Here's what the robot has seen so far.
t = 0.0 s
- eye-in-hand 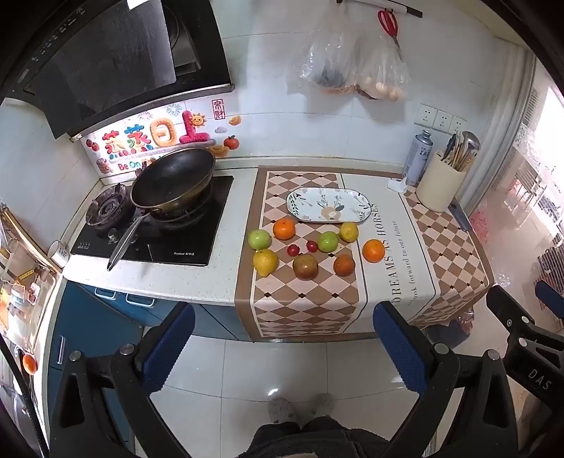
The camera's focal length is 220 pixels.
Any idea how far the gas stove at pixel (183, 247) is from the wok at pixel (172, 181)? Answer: 269 millimetres.
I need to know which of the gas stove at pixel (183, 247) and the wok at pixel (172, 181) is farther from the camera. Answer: The wok.
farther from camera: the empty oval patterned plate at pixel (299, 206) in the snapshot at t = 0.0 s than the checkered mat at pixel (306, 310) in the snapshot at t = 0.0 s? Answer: Yes.
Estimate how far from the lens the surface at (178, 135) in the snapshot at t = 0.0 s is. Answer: 716 millimetres.
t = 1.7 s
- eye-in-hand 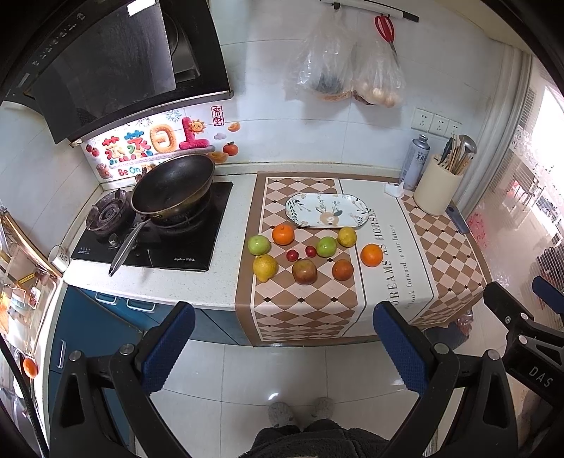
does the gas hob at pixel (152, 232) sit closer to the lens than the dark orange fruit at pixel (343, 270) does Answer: No.
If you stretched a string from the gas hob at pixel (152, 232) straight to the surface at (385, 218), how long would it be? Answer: 818 millimetres.
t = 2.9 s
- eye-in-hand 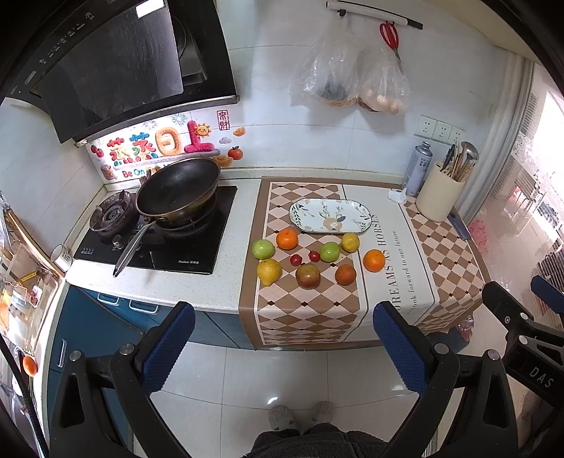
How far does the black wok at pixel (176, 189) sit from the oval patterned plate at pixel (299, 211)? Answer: 462 millimetres.
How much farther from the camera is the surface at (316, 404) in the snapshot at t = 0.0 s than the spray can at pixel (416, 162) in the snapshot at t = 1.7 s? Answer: 184 millimetres.
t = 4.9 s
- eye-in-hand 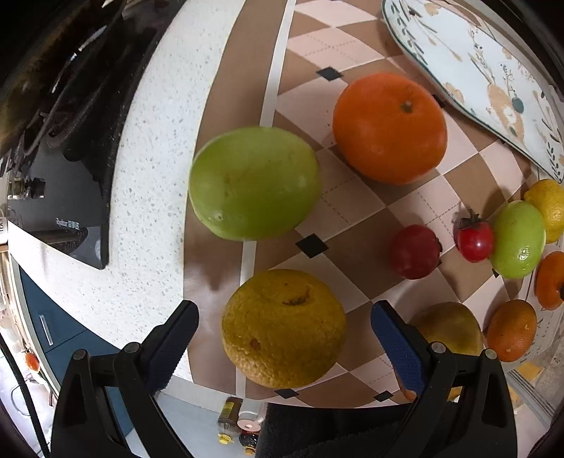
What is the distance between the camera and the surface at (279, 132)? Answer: 83 millimetres.
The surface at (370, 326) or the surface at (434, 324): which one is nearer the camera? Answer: The surface at (434, 324).
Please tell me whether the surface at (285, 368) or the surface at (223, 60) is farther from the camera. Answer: The surface at (223, 60).
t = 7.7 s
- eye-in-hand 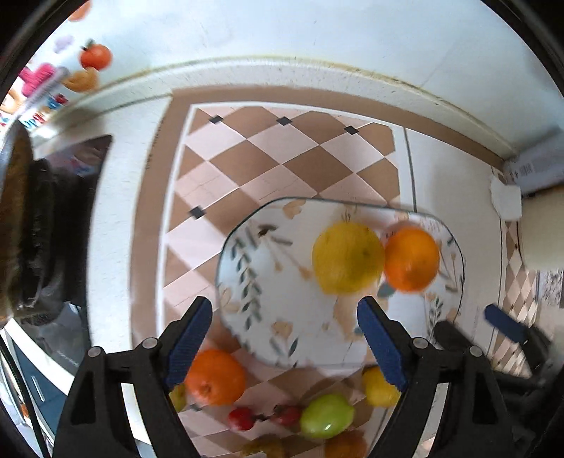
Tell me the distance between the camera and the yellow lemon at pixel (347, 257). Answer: 154 millimetres.
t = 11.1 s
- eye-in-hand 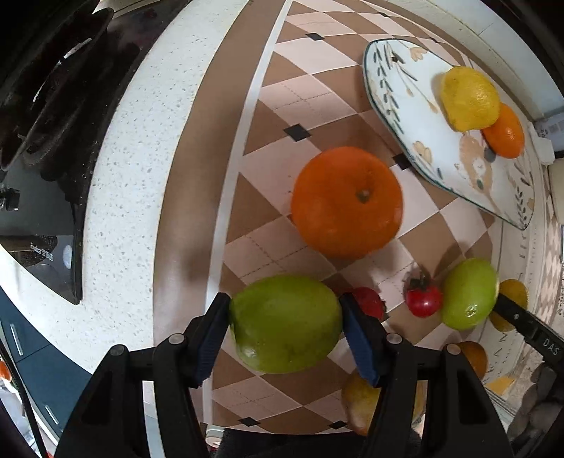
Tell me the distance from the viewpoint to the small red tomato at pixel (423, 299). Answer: 122 millimetres.
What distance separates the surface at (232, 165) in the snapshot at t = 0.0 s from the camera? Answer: 833 millimetres.
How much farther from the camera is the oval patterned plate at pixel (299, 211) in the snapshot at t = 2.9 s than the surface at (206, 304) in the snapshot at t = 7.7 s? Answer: 616 millimetres.
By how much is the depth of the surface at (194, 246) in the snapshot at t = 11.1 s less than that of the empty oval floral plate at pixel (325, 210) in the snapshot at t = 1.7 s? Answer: 570 millimetres.
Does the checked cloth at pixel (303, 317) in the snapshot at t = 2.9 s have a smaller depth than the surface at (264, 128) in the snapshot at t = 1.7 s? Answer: Yes.
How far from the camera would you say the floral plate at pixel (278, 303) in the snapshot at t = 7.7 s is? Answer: 202 millimetres.
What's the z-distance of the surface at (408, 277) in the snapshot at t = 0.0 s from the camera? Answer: 532 millimetres.
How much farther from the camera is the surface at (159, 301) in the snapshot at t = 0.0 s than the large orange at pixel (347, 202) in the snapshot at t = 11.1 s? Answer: 472 millimetres.
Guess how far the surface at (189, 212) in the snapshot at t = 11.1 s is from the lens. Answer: 134 millimetres.
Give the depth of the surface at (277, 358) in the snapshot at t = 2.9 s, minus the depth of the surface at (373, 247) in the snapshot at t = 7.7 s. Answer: 944 millimetres.
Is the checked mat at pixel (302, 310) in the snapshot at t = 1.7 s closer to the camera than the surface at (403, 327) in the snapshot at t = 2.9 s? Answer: No.
